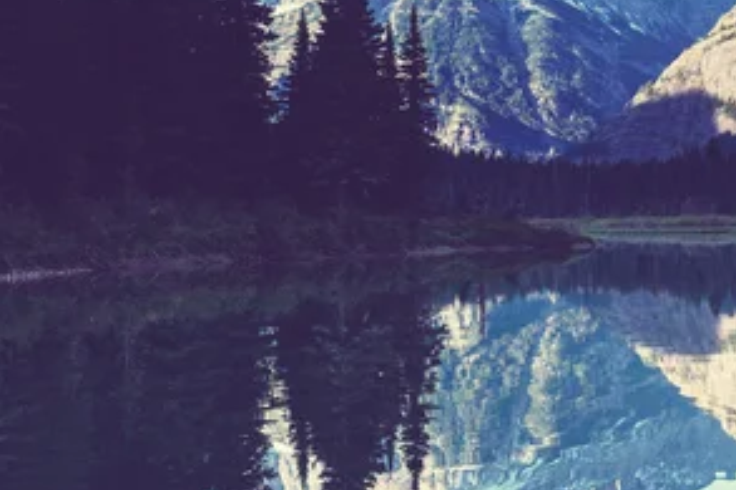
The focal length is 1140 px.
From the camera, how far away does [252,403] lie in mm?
19139

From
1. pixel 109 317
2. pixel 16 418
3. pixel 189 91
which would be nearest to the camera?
pixel 16 418

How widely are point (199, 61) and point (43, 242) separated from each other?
19076 millimetres

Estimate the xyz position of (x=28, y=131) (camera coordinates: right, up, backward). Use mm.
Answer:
(-15284, 5228, -54050)

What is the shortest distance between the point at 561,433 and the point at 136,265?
38327 millimetres

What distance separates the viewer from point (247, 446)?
15854mm

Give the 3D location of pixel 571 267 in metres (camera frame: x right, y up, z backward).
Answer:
(12.24, -1.39, -68.41)

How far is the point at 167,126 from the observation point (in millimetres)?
61672

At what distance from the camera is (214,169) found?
6626cm

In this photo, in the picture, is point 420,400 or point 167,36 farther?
point 167,36

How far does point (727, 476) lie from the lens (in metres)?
14.9

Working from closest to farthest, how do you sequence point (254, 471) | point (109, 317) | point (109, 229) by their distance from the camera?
point (254, 471), point (109, 317), point (109, 229)

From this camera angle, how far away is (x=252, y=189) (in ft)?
224

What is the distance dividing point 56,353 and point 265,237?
3753 centimetres

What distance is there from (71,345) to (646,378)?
41.1ft

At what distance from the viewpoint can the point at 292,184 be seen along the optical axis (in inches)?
2862

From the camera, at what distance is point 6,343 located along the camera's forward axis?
26834 millimetres

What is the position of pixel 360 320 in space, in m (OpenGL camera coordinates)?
(-0.17, -2.08, -32.47)

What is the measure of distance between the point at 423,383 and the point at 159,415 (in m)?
5.72

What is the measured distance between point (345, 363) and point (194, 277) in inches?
1090

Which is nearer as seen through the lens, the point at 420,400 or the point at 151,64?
the point at 420,400

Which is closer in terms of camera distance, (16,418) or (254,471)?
(254,471)

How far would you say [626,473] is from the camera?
1529 cm
